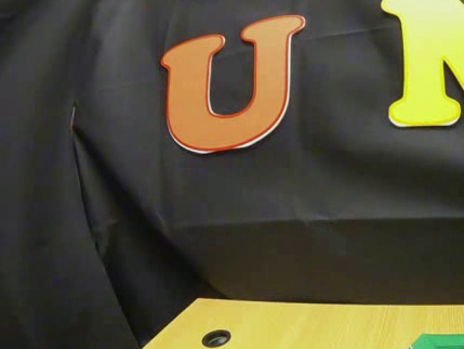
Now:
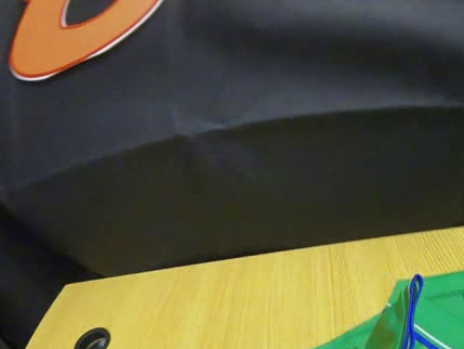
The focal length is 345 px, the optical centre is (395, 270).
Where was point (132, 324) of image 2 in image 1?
[247, 332]
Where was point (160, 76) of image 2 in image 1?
[287, 178]
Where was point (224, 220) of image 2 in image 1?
[321, 278]
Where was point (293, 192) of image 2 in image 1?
[369, 267]
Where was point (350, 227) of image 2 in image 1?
[405, 295]
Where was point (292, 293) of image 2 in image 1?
[355, 331]
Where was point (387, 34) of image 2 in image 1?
[434, 165]
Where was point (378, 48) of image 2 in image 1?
[427, 175]
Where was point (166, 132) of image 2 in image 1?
[289, 216]
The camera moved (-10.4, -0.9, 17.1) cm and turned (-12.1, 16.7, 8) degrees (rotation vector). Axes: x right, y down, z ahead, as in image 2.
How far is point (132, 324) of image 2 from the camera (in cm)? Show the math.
In image 1: (247, 332)
Lens distortion: too large to triangulate
Depth by eye ~ 29.2 cm
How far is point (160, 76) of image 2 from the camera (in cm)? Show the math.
In image 1: (287, 178)
Lens distortion: too large to triangulate
Depth by eye ~ 23.8 cm
